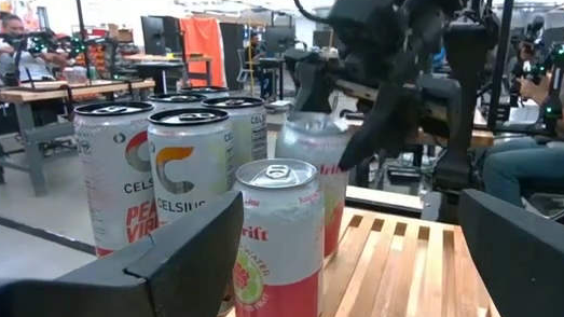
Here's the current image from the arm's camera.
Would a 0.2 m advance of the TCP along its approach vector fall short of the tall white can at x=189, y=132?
No
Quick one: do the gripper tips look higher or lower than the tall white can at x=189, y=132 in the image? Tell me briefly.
In the image, the gripper tips appear lower than the tall white can at x=189, y=132.
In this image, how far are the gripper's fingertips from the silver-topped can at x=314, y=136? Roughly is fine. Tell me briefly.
roughly 0.18 m
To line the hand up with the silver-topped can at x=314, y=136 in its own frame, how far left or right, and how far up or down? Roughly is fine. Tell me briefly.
You'd move 0.02 m to the left and 0.03 m down.
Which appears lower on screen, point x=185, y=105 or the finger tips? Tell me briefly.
In the picture, the finger tips appear lower than point x=185, y=105.
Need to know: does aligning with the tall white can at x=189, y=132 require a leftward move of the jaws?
Yes
